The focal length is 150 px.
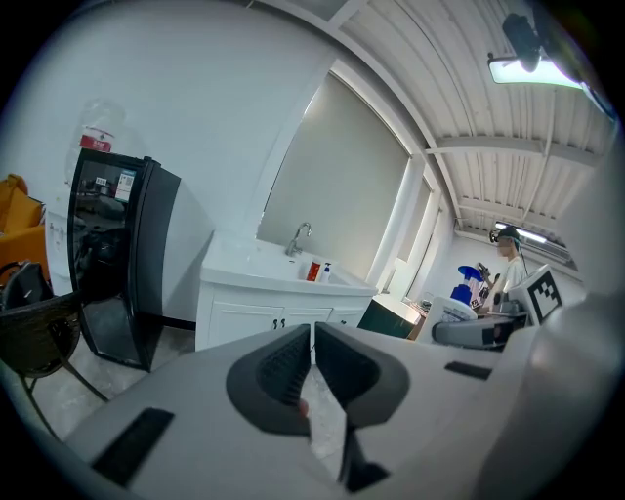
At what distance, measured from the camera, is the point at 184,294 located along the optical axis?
78.1cm

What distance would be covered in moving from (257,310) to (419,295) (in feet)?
11.455

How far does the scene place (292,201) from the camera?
110.7cm

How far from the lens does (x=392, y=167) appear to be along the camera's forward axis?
1.581 m

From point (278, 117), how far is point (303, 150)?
12.48 inches

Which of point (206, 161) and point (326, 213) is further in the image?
point (326, 213)

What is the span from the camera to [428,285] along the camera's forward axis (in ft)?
9.574

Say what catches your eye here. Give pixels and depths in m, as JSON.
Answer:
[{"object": "white sink counter", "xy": [244, 273], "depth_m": 0.464}]

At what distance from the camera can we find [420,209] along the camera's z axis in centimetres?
221.6

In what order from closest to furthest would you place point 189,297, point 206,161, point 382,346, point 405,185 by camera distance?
1. point 382,346
2. point 206,161
3. point 189,297
4. point 405,185

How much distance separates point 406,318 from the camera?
1.143 metres

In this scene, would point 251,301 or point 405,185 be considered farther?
point 405,185

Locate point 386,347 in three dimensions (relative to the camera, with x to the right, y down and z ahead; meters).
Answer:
(0.039, 0.052, 0.065)

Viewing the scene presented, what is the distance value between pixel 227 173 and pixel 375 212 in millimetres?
1540

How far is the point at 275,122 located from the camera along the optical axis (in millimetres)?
750

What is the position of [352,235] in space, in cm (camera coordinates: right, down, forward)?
(42.5, -15.6, 153.9)

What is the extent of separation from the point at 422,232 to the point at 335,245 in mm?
2022

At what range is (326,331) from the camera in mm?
91
